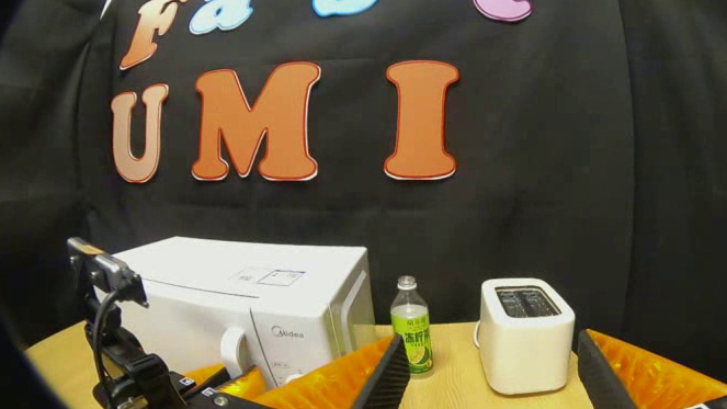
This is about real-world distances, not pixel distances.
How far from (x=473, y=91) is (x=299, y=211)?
20.09 inches

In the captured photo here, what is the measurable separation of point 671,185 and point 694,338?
0.437 m

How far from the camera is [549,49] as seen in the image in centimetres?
69.6

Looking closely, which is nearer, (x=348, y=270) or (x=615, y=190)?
(x=348, y=270)

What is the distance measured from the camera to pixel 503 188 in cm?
74.4

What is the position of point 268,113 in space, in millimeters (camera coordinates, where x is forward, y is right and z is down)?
(814, -245, -237)

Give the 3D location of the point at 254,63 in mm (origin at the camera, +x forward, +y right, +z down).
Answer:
(810, -307, -387)

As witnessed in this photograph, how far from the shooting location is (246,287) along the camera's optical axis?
38.9cm

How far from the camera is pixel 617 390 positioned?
75 mm

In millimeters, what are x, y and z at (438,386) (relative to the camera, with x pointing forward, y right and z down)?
(485, 91, 330)

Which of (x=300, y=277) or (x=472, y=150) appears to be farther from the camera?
(x=472, y=150)

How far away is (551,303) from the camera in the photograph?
44.3 centimetres

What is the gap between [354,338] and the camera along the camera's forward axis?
41.7 centimetres

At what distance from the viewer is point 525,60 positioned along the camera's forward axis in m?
0.708

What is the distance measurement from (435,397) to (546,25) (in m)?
0.955

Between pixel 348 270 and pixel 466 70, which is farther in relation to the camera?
pixel 466 70

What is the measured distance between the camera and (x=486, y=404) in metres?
0.415

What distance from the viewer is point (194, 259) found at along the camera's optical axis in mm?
509

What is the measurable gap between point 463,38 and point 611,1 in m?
0.485

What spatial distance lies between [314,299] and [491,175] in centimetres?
55.2

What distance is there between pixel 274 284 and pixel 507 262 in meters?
0.565
